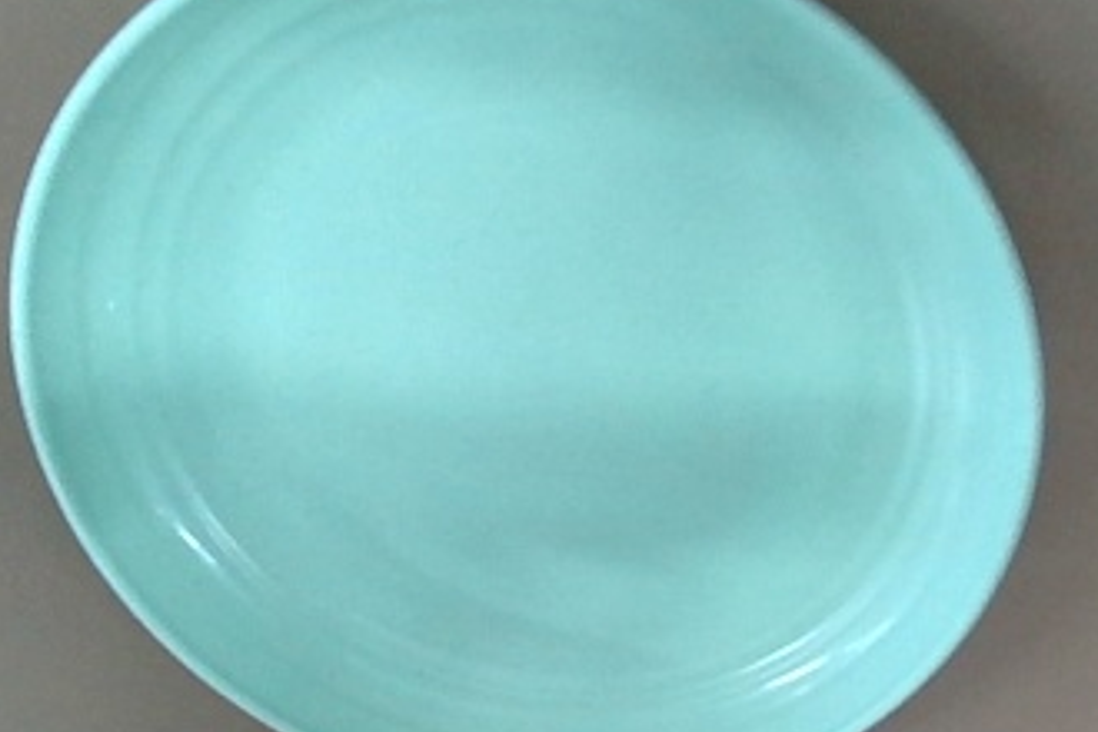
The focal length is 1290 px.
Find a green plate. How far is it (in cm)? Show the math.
Pixel: (527, 361)
Edge pixels: (57, 118), (992, 586)
Span in pixels = √((992 − 57)² + (586 − 118)²) = 1046 px
Actual span ≈ 19.5 cm
Distance = focal length × actual span ÷ span in pixels = 1290 × 19.5 ÷ 1046 = 24.0 cm
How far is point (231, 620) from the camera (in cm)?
28.6
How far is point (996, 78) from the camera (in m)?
0.237
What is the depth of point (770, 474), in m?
0.276
